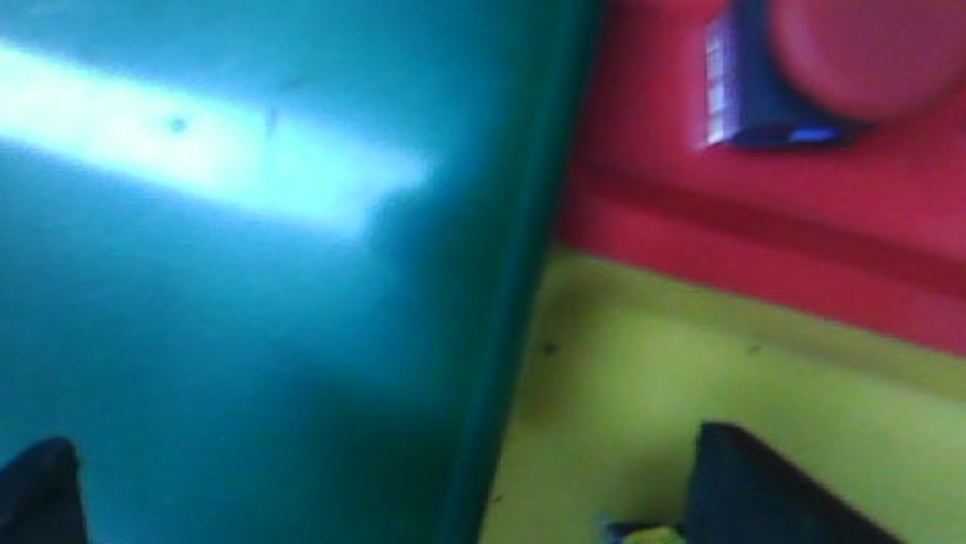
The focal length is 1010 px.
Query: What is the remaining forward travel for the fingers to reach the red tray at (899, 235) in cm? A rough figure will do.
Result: 15
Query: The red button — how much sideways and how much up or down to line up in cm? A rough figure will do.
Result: right by 9; up by 4
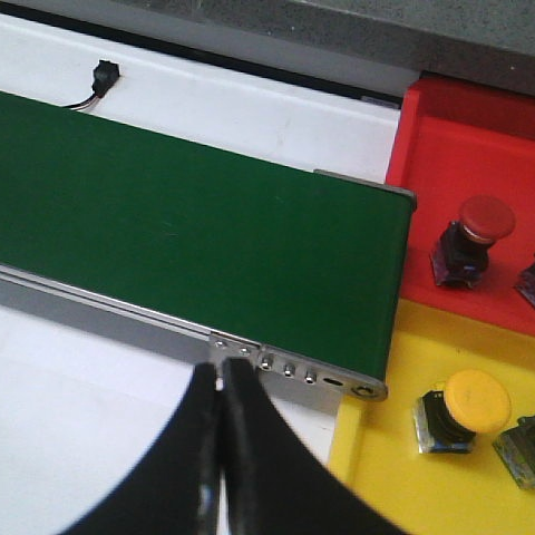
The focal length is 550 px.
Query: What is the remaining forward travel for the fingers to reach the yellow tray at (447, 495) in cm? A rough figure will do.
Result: 18
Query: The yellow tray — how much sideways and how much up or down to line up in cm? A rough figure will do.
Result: right by 14; down by 20
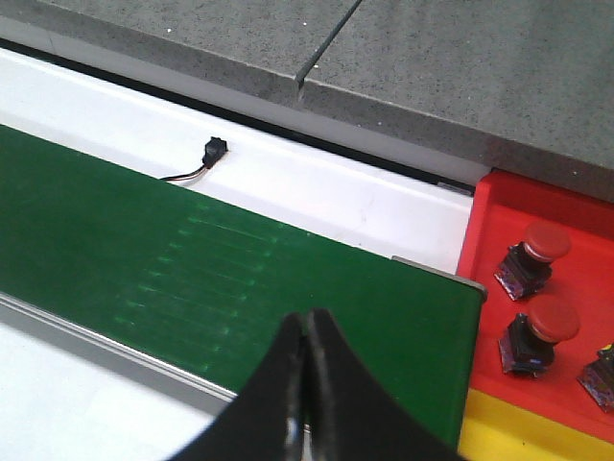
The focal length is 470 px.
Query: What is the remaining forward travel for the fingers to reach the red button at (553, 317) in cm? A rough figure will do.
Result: 21
